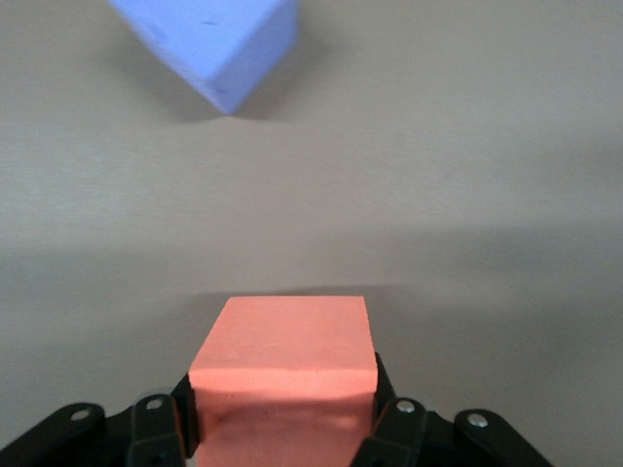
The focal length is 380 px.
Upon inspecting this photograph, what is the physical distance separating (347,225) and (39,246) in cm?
18.1

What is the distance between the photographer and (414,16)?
0.225m

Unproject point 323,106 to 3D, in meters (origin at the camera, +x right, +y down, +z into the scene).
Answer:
(0.005, -0.078, 0.223)

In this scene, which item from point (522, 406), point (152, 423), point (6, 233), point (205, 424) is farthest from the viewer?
point (522, 406)

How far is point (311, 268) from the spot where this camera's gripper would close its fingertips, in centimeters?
8.0

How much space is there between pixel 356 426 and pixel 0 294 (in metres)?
0.220

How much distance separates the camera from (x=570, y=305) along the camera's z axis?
9.59 inches

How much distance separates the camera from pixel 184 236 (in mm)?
223

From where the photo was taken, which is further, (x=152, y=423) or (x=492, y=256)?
(x=492, y=256)

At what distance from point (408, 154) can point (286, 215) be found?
8.3cm

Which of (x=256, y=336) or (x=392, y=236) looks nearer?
(x=256, y=336)

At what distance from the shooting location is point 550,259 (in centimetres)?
24.1

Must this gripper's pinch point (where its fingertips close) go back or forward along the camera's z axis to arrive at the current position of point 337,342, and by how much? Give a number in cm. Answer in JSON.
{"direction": "back", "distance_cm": 3.1}

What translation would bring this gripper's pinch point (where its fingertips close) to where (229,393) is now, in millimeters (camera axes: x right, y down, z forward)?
(-17, -12, -43)

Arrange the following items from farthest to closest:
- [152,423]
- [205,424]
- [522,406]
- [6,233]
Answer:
[522,406] → [6,233] → [205,424] → [152,423]

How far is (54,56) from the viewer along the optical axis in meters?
0.213

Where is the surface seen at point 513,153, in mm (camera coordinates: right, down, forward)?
(125, -53, 235)

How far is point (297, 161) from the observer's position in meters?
0.225

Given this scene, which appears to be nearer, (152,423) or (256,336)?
(152,423)

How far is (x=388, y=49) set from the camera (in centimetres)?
22.5

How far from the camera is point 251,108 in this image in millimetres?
220

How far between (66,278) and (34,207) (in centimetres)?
4.5

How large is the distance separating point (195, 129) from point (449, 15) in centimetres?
16.8

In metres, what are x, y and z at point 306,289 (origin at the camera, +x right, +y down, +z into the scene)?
(-0.005, 0.032, 0.231)

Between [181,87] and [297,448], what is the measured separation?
0.197 meters

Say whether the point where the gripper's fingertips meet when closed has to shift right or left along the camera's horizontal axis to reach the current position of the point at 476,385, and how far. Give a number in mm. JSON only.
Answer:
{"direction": "right", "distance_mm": 115}

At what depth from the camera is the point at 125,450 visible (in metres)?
0.102
